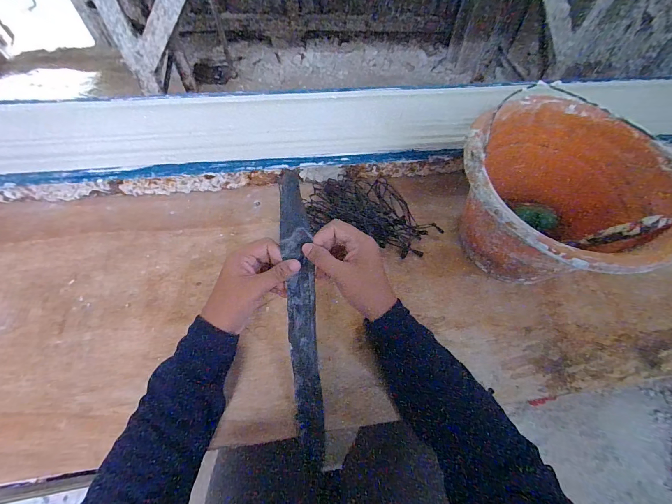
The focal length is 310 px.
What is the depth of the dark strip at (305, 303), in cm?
34.1
